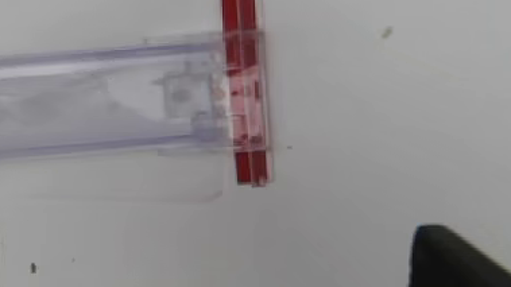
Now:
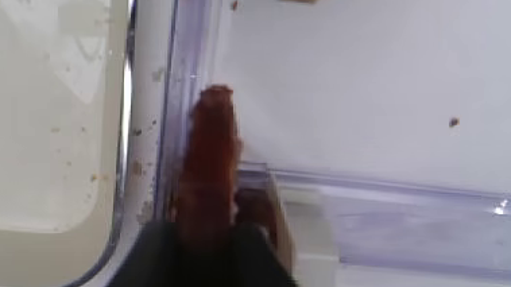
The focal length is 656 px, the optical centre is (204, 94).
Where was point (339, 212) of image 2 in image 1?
out of view
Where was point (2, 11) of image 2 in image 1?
out of view
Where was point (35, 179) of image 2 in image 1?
out of view
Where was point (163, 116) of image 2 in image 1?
out of view
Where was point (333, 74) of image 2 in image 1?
out of view
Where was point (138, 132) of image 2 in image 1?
out of view
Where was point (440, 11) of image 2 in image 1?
out of view
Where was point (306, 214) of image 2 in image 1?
out of view
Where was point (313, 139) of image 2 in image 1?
out of view
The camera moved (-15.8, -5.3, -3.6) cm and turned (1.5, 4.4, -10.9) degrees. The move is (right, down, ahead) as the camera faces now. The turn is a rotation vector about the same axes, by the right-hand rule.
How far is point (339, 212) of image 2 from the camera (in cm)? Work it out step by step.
Same point in image 1: out of view, so can't triangulate
Depth by eye ≈ 24.3 cm
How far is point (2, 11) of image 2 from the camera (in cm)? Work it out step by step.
Same point in image 1: out of view, so can't triangulate
Depth by eye ≈ 21.9 cm
